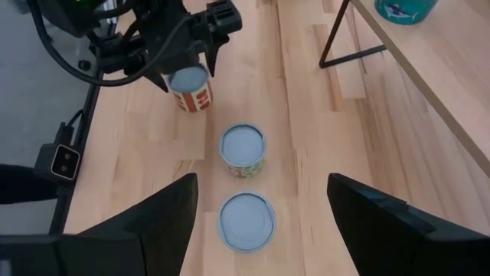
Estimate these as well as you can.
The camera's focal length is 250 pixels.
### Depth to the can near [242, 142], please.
~33.9 centimetres

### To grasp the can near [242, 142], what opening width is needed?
~6.1 centimetres

